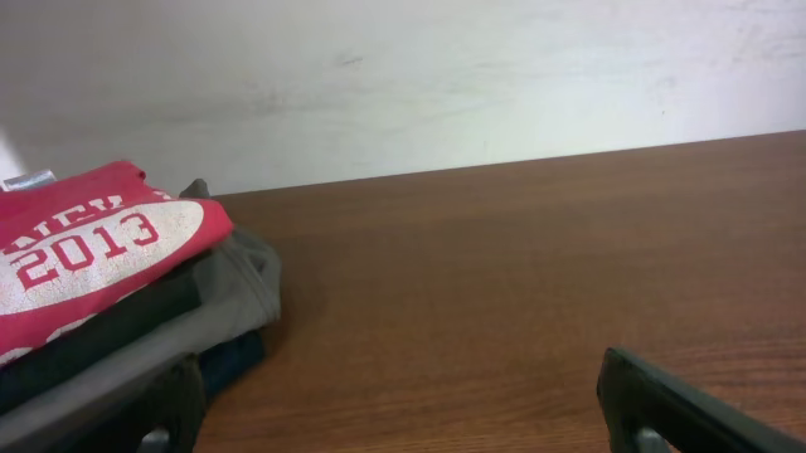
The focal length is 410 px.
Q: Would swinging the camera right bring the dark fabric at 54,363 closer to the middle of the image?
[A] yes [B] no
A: [B] no
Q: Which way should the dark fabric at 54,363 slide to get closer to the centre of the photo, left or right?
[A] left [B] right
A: [B] right
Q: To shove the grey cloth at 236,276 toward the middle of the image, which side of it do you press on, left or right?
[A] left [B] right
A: [A] left
